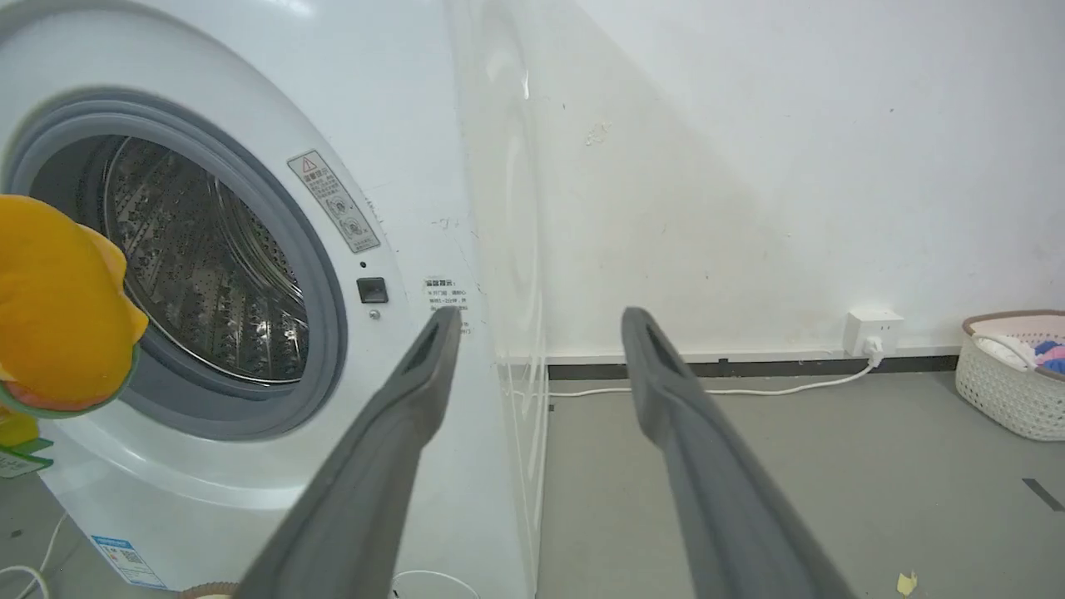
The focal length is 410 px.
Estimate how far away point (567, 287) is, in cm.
87.4
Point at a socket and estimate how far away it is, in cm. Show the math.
Pixel: (870, 323)
Edge pixels: (844, 332), (899, 332)
Apparent size = 899 − 844 = 55 px
Actual size ≈ 10.8 cm
Distance from the camera = focal length × actual size / apparent size = 410 × 10.8 / 55 = 80.5 cm
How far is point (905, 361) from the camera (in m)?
0.867
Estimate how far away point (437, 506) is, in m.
0.406
